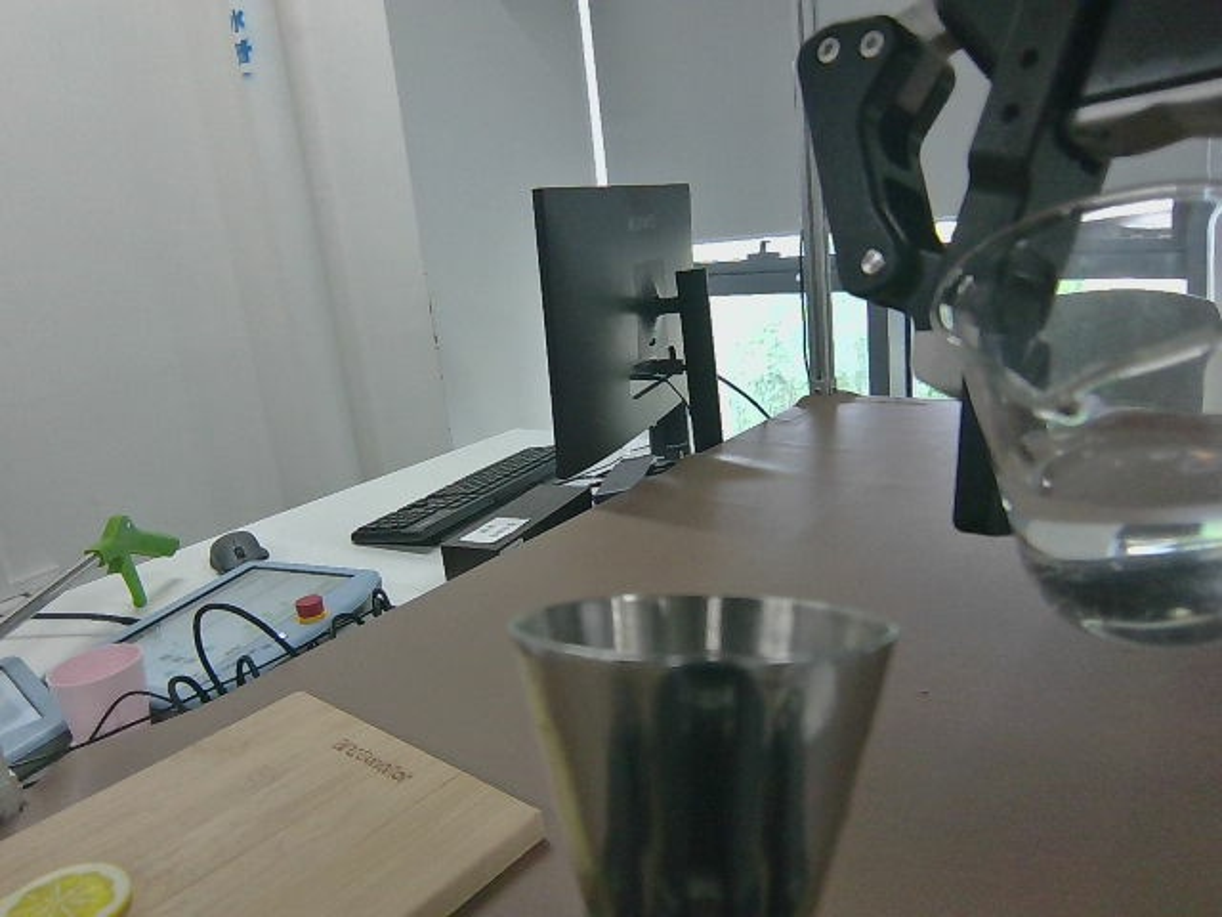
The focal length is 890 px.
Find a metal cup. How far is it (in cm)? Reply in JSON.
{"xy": [701, 717], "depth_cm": 16.6}
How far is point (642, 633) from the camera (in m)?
0.190
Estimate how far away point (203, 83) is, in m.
2.434
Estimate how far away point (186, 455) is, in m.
2.544
